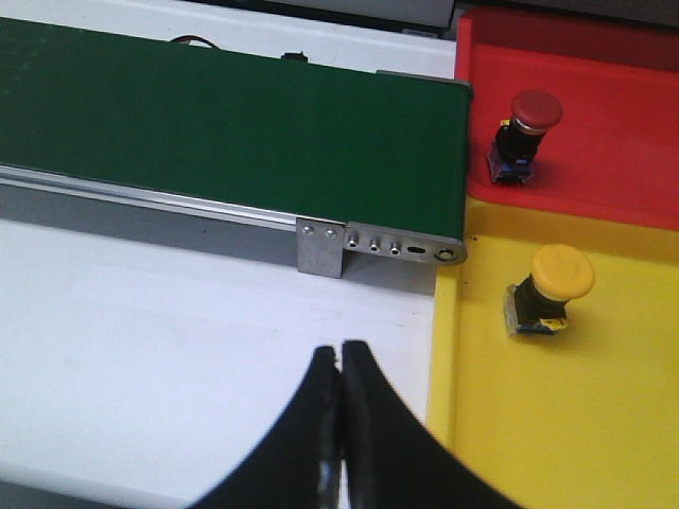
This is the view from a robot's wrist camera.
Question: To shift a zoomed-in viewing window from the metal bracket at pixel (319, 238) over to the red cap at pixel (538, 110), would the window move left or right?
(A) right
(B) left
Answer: (A)

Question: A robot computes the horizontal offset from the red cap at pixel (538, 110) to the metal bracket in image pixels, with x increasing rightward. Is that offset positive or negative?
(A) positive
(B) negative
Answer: (B)

